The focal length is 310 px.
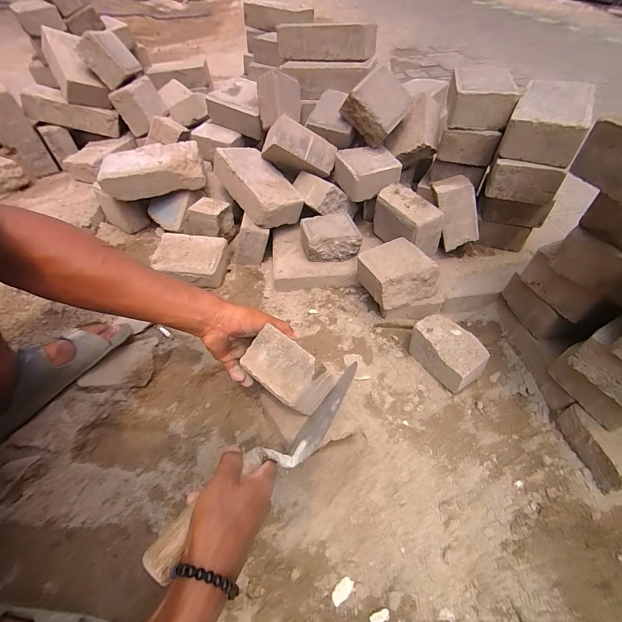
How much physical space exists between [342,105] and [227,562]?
0.723 metres

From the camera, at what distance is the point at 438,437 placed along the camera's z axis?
0.473 metres

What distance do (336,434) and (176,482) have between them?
23.0 centimetres

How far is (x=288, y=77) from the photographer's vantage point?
0.677m

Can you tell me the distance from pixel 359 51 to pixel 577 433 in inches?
31.80

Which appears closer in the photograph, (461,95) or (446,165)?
(461,95)

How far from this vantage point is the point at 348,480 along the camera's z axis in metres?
0.438

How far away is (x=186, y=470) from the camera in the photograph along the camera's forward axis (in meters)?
0.443

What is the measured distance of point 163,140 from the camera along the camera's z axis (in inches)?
29.00

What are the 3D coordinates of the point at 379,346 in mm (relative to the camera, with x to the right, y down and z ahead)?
(128, 66, 585)

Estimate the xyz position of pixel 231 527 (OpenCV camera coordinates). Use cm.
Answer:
(-7.0, 19.0, 27.6)

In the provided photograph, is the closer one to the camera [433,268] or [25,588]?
[25,588]

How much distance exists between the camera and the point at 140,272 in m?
0.357

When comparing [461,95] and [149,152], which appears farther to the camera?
[149,152]

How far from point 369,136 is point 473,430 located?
0.566m

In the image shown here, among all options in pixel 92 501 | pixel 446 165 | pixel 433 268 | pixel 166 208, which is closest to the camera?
pixel 92 501

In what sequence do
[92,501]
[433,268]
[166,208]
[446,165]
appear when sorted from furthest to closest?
1. [166,208]
2. [446,165]
3. [433,268]
4. [92,501]

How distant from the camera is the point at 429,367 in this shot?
1.753 feet

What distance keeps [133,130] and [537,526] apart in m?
1.178

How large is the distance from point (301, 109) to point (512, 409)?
2.562ft

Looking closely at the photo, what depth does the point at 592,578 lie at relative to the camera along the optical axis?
1.185ft

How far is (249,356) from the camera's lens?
392mm

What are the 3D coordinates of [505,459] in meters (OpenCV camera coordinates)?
(0.278, 0.211, 0.447)
